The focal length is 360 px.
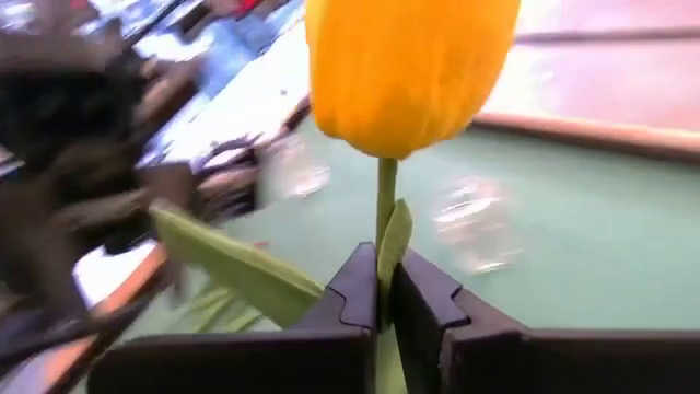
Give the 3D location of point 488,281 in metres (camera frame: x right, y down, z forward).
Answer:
(0.131, 0.085, 0.354)

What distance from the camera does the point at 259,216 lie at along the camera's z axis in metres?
0.611

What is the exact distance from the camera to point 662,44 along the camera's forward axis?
58.21 inches

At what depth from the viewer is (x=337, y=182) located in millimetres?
566

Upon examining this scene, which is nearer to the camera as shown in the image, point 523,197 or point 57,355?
point 523,197

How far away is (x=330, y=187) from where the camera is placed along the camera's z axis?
56.6cm

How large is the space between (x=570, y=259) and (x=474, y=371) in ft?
1.101

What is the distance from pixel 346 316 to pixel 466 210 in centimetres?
26.5

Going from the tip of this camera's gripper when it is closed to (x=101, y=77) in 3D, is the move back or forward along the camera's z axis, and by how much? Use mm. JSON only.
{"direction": "forward", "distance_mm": 67}

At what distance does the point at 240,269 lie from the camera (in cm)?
11.6

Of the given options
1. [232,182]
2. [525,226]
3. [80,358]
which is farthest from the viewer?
[80,358]

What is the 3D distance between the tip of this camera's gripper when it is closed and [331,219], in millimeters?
414

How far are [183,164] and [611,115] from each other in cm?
165.1

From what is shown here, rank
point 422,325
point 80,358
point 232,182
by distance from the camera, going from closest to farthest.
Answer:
point 422,325 < point 232,182 < point 80,358

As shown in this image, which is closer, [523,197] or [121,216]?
[121,216]

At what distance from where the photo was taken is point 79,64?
0.558 feet

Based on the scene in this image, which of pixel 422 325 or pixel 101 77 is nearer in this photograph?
pixel 422 325

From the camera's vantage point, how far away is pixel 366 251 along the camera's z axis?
97mm

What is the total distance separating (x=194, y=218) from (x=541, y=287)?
0.300 meters

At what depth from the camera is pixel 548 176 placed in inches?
15.30

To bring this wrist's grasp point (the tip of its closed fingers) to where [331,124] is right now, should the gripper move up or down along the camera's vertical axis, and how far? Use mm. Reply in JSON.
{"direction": "up", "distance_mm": 36}

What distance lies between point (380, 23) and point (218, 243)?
3.37 inches

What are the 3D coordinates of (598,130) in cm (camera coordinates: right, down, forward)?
(26.2, -7.1, 38.1)

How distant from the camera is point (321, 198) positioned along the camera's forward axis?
0.561m

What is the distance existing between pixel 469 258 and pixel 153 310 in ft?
1.714

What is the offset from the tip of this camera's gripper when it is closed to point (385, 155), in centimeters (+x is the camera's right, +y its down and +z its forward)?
(-0.4, -2.8, -2.5)

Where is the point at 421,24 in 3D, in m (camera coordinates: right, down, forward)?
(0.013, -0.034, 0.070)
